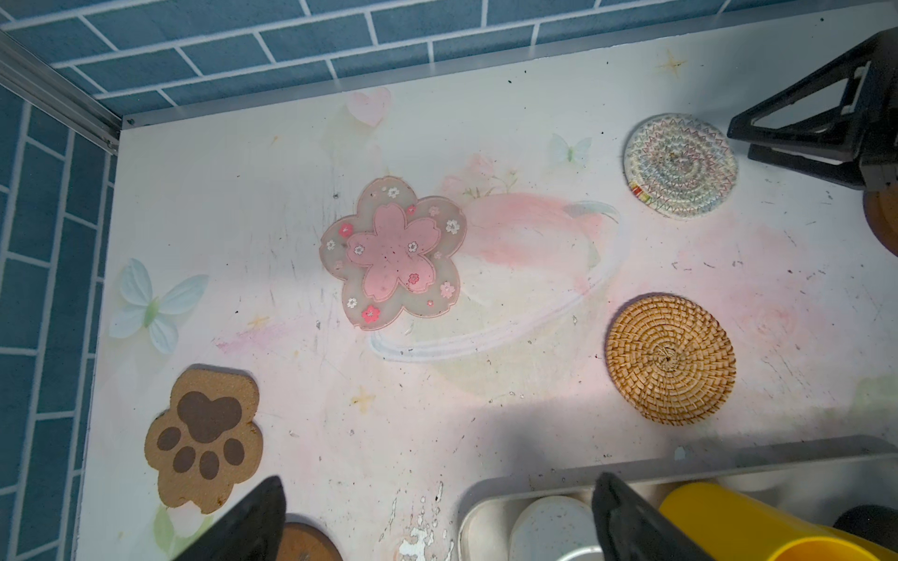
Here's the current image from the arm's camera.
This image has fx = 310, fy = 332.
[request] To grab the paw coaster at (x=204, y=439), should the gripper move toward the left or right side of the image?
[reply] left
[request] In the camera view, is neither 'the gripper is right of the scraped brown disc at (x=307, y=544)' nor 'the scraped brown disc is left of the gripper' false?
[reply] yes
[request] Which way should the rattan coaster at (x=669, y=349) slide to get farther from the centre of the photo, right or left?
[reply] right
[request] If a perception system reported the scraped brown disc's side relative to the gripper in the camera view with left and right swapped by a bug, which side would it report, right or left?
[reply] right
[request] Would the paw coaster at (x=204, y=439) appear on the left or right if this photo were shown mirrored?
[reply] right
